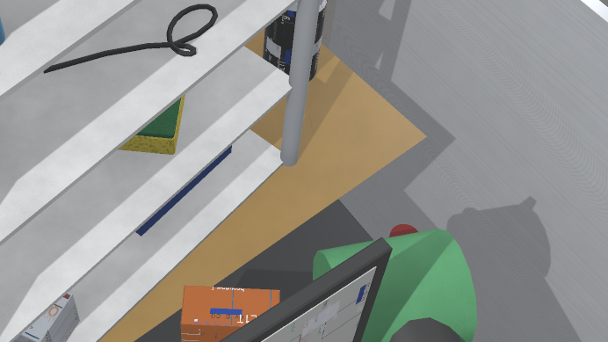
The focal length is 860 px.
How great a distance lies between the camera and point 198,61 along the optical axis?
0.753 metres

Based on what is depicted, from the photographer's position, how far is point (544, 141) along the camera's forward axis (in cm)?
123.3

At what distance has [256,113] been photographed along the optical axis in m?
0.902

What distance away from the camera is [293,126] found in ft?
3.209

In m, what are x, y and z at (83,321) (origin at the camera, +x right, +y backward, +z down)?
(-0.230, -0.898, 0.157)

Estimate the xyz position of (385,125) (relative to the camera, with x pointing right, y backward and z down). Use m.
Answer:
(0.103, -1.093, -0.058)

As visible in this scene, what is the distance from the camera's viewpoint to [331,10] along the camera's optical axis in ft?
8.083

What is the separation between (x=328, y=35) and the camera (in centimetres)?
240.6

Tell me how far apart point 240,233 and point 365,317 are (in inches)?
20.49

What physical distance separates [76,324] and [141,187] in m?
0.173

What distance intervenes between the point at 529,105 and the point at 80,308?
0.681 m

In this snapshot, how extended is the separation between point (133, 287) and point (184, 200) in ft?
0.400

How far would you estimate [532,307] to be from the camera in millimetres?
1449

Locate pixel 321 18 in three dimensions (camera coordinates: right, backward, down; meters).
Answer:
(0.021, -1.031, -0.183)

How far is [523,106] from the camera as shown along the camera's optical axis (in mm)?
1236

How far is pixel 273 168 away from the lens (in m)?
1.033
